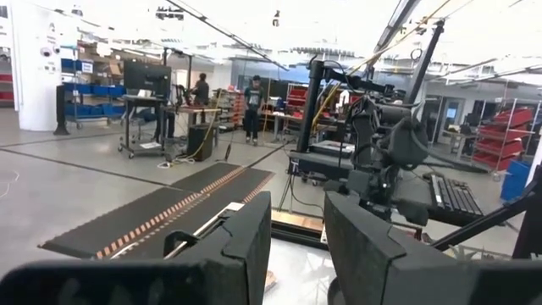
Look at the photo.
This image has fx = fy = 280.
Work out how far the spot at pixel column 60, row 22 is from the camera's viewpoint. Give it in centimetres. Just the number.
473.4

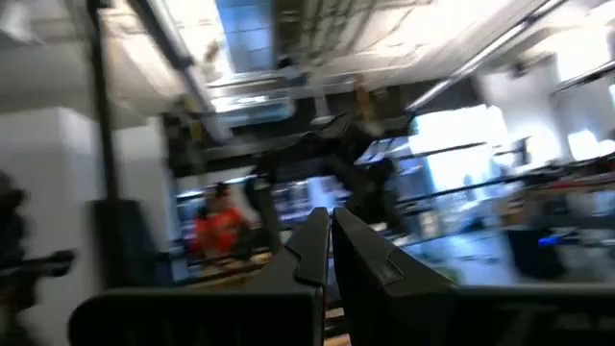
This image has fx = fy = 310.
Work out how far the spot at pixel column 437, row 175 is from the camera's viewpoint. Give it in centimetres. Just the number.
502.7

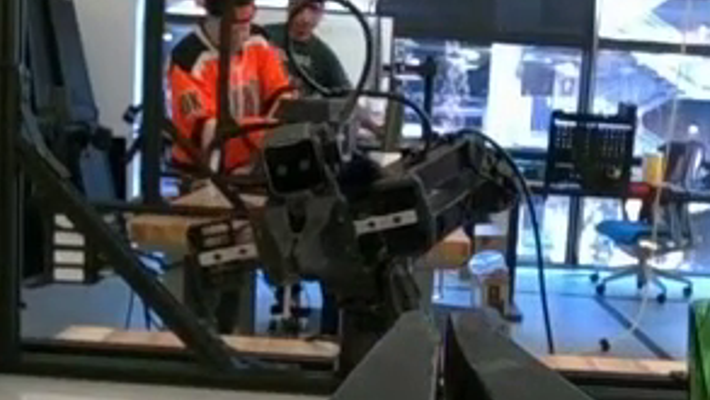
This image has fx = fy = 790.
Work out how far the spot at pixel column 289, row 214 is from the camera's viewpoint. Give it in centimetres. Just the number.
61.2

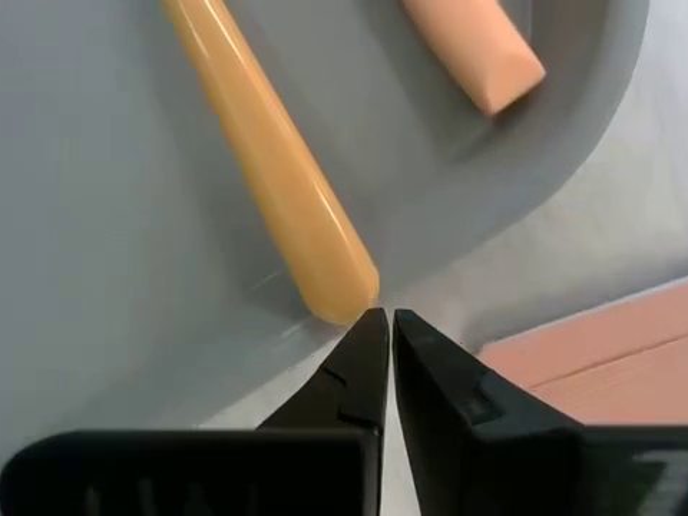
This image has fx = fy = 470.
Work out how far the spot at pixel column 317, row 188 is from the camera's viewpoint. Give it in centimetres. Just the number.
12.0

